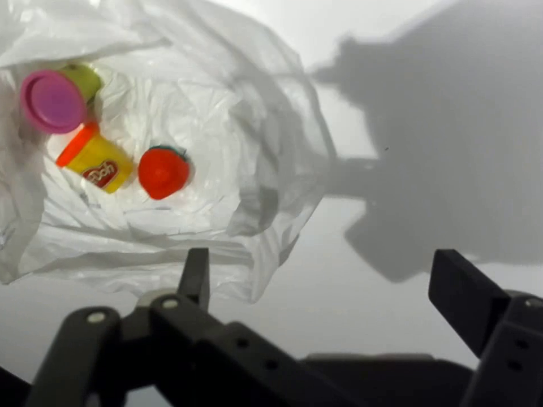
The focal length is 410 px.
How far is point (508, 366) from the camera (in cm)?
8.5
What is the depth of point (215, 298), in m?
0.496
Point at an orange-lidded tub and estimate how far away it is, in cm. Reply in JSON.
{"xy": [97, 161], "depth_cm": 37.1}
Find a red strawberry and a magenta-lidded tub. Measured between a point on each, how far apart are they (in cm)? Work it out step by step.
Red strawberry: at (163, 173), depth ~ 37.1 cm
Magenta-lidded tub: at (57, 100), depth ~ 33.1 cm
Offset across the image ~ 9.5 cm
Depth offset = 37.1 - 33.1 = 4.0 cm
Straight-line distance = sqrt(offset across the image**2 + depth offset**2) = sqrt(9.5**2 + 4.0**2) = 10.3 cm
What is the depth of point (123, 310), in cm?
53.0
